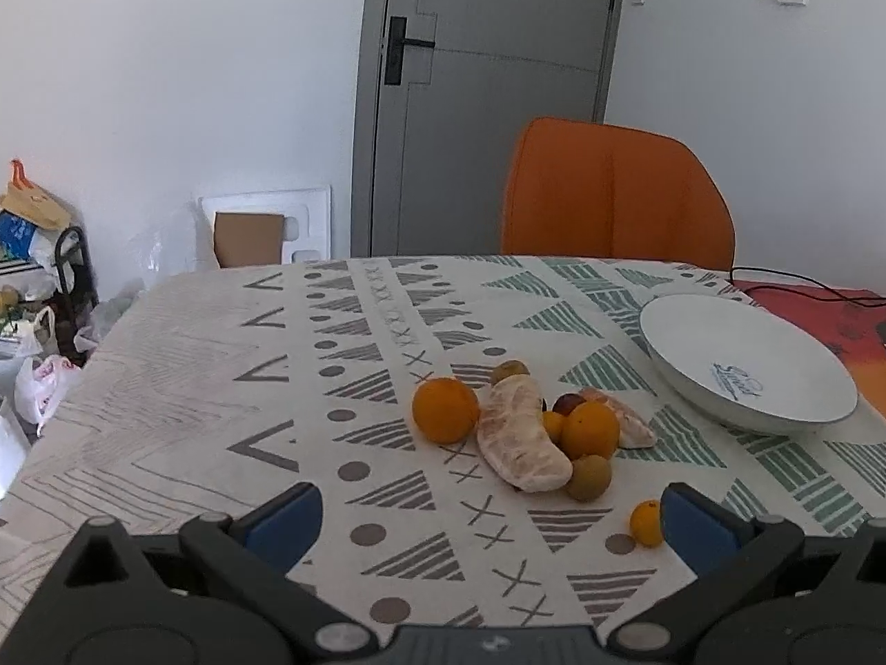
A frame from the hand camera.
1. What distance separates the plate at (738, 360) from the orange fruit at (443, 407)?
11.6 inches
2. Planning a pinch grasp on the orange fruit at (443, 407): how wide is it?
1.6 inches
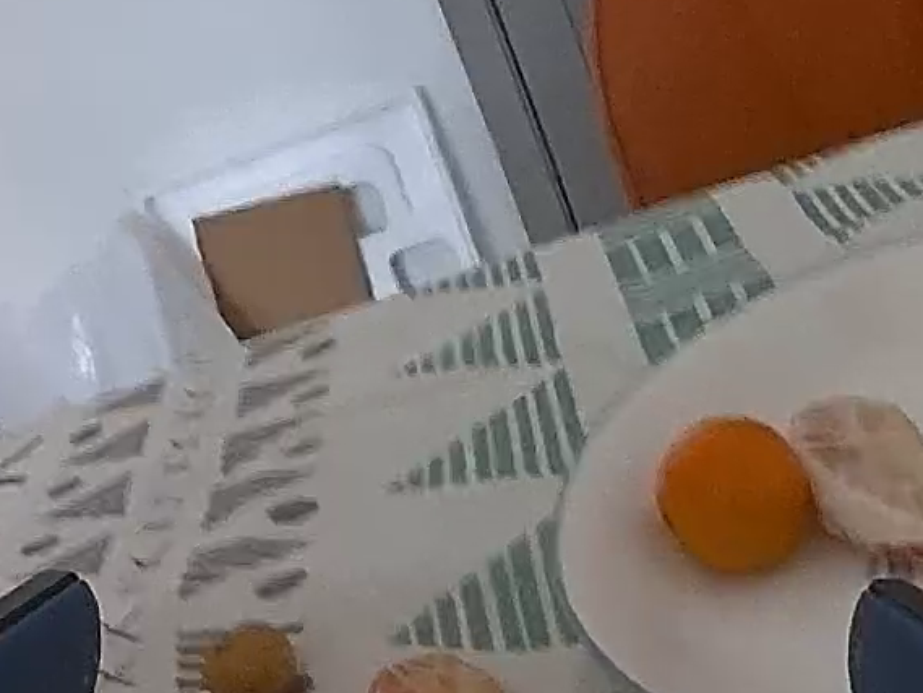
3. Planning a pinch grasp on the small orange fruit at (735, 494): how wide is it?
1.6 inches
